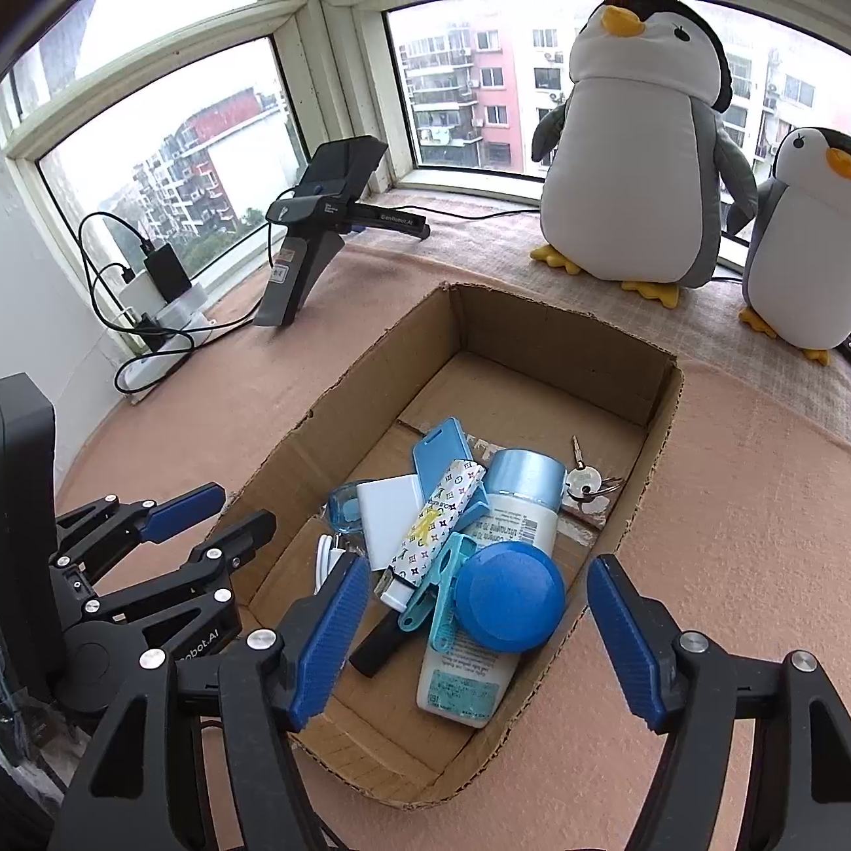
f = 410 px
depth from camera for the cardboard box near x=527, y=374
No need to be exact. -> about 28 cm
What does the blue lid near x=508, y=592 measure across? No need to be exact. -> about 5 cm
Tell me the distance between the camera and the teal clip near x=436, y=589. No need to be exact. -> about 19 cm
